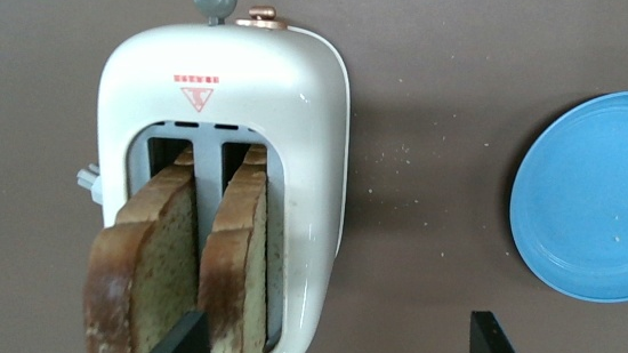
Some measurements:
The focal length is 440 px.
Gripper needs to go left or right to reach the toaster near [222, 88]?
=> It's left for the toaster near [222, 88].
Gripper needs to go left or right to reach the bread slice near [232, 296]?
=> It's left for the bread slice near [232, 296].
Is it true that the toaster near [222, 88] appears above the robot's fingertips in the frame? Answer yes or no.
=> Yes.
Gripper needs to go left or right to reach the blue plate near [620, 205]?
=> It's right for the blue plate near [620, 205].
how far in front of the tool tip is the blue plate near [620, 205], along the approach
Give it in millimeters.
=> 245 mm.
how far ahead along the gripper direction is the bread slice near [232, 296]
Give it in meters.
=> Close to 0.021 m.
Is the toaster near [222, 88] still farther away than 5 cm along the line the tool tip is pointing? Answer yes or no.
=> yes
